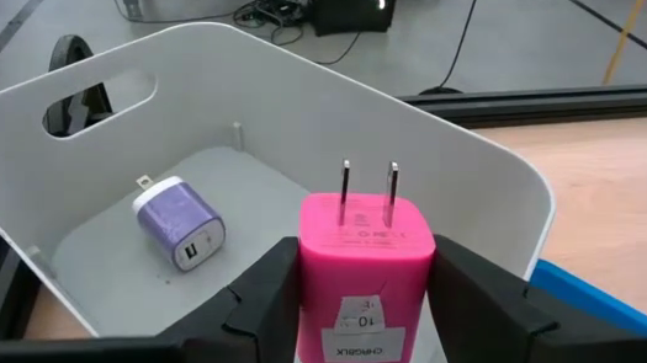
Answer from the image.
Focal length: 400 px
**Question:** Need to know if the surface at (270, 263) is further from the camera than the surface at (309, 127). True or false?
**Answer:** False.

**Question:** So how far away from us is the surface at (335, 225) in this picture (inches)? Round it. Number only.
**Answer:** 4

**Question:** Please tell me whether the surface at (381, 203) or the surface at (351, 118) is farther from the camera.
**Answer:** surface at (351, 118)

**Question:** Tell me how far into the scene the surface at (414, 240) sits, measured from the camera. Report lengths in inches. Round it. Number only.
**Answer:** 4

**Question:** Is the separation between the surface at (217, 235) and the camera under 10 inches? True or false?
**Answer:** True.

